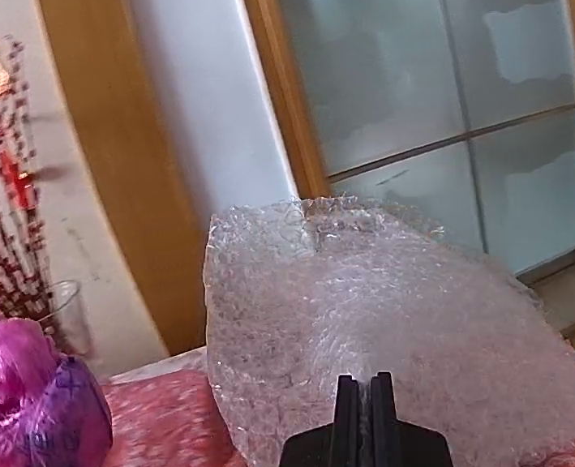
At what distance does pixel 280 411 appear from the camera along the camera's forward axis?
145mm

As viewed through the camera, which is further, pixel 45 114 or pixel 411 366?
pixel 45 114

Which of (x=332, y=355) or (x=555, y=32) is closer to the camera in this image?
(x=332, y=355)

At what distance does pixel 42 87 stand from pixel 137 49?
0.641ft

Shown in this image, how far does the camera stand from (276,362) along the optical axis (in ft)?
0.530

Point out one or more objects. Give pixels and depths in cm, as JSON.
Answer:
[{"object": "bubble wrap", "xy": [391, 338], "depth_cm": 15.4}]

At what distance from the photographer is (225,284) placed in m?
0.204

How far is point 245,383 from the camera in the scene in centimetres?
15.9

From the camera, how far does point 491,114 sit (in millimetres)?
1324

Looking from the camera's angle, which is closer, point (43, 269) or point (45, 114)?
point (43, 269)

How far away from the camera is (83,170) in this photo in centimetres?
88.6

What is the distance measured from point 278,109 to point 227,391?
0.797 meters

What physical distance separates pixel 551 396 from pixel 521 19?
1.433m

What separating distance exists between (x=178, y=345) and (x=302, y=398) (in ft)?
2.975

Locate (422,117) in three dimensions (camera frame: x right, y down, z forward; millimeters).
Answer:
(356, -318, 1294)

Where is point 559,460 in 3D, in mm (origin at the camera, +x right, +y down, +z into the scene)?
(74, 63, 114)

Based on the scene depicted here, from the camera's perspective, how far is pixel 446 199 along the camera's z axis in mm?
1384

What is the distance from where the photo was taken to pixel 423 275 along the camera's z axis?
182mm
